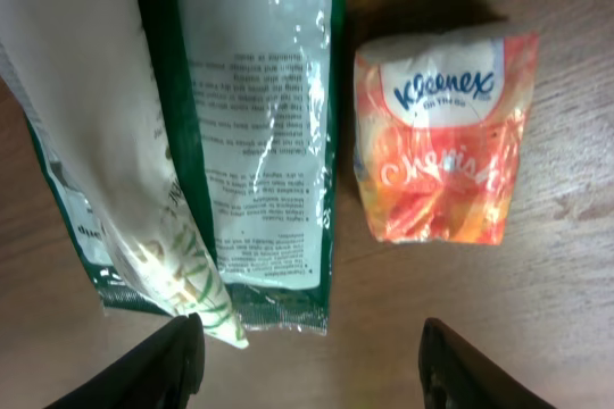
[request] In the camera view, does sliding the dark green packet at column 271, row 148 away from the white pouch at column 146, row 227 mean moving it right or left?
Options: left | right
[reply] right
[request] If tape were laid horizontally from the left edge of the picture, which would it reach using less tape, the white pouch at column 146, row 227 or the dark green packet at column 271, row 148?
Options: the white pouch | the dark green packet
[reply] the white pouch
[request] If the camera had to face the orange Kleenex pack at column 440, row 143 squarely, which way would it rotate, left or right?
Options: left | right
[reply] right
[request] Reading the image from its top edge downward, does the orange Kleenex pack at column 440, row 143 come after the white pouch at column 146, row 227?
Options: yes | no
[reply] no
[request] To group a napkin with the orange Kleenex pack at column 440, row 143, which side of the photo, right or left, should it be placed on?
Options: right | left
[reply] right
